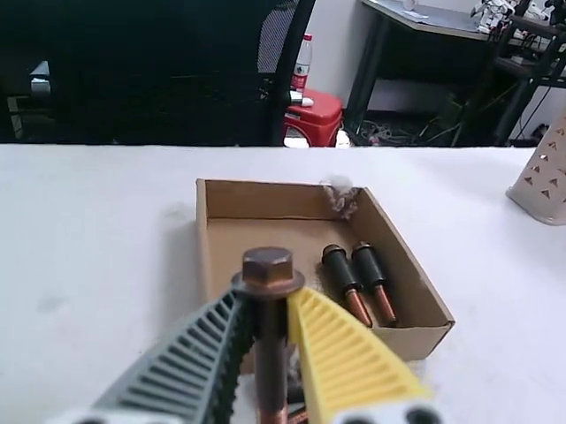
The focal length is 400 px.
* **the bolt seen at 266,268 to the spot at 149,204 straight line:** 282 mm
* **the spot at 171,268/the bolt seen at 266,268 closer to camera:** the bolt seen at 266,268
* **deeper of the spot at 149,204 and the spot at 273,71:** the spot at 273,71
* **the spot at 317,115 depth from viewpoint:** 1529 mm
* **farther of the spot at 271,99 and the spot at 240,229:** the spot at 271,99
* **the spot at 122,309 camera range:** 266 mm
